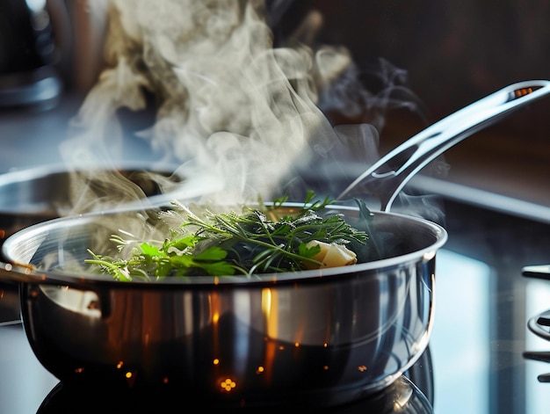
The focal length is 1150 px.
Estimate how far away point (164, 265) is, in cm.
61.8
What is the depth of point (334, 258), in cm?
61.3
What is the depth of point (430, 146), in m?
0.760
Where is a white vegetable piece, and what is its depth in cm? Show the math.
Location: (332, 255)
Endpoints: (307, 245), (356, 257)
Size in pixels = √((356 - 307)² + (257 - 245)²) = 50 px
Actual size ≈ 2.7 cm
Distance from the camera = focal length · actual size / size in pixels = 1150 · 2.7 / 50 = 62.1 cm
